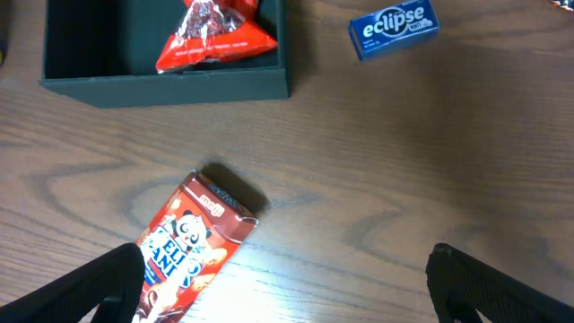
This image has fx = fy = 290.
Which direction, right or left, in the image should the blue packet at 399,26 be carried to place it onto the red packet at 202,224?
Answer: left
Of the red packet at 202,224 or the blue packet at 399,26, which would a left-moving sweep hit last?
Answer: the red packet
